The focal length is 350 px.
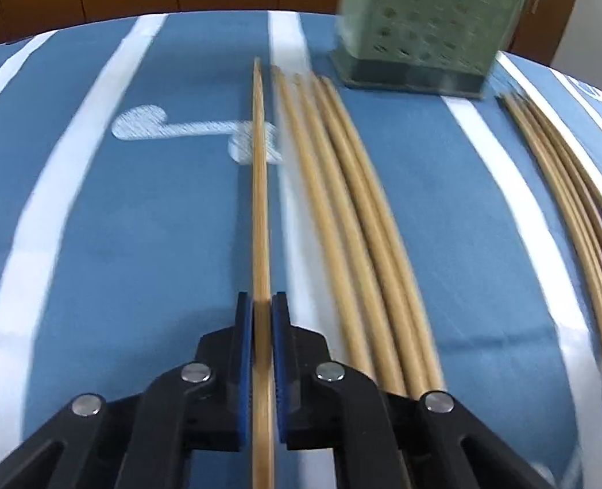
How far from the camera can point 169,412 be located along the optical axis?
0.207 ft

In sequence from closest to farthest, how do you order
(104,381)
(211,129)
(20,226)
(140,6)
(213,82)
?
(104,381) < (20,226) < (211,129) < (213,82) < (140,6)

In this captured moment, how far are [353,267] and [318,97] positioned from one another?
12.4cm

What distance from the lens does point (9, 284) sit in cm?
11.9

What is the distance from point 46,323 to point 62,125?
0.137 m

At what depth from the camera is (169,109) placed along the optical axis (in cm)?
19.6

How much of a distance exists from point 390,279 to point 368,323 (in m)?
0.021

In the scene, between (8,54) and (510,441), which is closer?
(510,441)

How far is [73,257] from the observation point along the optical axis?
133mm

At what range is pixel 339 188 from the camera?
0.170 metres

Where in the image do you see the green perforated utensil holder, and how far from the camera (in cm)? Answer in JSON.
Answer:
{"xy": [429, 2], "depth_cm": 17.8}

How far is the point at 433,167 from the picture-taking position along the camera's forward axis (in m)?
0.194

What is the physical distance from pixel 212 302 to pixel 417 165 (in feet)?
0.449

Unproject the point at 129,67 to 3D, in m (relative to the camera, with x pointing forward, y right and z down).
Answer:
(0.223, -0.129, -0.135)

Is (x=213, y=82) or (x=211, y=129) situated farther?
(x=213, y=82)

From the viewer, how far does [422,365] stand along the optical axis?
0.409ft

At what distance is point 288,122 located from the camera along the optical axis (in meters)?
0.198

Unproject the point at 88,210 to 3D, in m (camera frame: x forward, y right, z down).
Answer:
(0.148, -0.102, -0.015)
